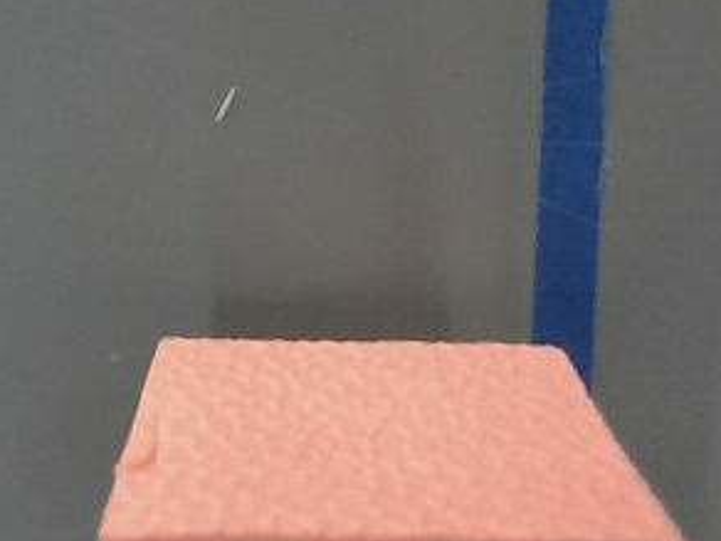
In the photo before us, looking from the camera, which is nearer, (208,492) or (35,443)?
(208,492)

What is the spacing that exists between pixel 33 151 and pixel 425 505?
8.8 centimetres

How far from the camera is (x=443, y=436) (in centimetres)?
14.5

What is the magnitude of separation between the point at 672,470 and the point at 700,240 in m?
0.037

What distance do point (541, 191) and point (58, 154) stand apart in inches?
3.03

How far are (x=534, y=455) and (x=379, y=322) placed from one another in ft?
0.157

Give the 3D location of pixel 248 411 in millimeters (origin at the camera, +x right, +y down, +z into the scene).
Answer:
(-14, 18, 147)

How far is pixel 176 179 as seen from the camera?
0.180 m

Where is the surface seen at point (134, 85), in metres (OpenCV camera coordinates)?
(-0.036, -0.029, 0.177)

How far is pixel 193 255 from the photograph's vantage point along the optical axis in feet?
0.598

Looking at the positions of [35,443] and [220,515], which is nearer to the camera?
[220,515]

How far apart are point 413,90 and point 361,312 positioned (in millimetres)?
36

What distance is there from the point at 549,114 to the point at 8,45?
0.086m

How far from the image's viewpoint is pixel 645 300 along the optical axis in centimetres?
18.6

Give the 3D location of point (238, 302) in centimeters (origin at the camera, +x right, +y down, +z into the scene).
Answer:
(-2.0, 0.5, 18.4)

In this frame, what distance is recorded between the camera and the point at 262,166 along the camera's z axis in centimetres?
18.0

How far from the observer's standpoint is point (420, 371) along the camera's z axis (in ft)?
0.531

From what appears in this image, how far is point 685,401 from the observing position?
18.9 cm

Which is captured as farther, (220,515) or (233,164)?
(233,164)

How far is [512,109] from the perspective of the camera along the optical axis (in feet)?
0.591

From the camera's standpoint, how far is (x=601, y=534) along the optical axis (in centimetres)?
12.8
